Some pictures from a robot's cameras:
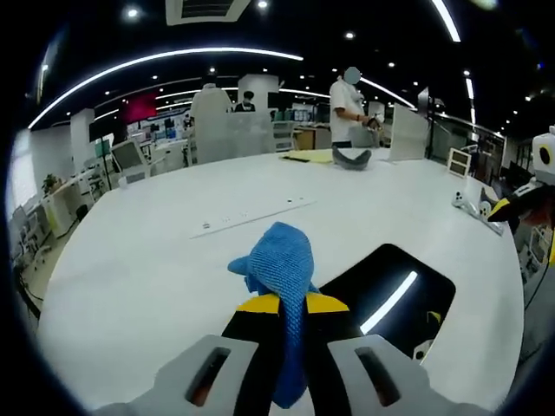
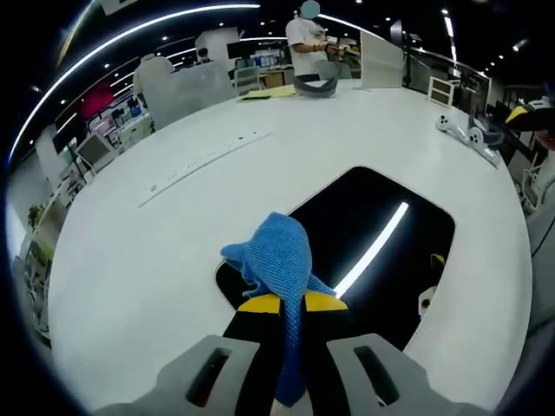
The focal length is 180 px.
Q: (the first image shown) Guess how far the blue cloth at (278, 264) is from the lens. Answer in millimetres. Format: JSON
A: {"answer_mm": 116}
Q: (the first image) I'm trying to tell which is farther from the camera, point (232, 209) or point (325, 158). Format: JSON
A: {"answer": "point (325, 158)"}
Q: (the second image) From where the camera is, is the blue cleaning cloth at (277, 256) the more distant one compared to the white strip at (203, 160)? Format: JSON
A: {"answer": false}
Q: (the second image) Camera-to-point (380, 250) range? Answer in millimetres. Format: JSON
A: {"answer_mm": 146}
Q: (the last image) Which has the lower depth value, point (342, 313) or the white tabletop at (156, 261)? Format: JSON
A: {"answer": "point (342, 313)"}
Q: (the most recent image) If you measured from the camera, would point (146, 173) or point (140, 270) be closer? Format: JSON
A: {"answer": "point (140, 270)"}
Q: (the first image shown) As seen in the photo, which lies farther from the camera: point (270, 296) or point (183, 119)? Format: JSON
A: {"answer": "point (183, 119)"}
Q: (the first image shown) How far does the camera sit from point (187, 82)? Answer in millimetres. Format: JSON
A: {"answer_mm": 4281}
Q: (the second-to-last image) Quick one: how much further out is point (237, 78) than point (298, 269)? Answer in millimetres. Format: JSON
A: {"answer_mm": 4836}
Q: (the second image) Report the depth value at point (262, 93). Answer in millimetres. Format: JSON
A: {"answer_mm": 721}
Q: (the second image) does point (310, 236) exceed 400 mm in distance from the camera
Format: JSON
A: {"answer": false}
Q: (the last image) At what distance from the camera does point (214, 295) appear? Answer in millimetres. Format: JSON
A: {"answer_mm": 137}
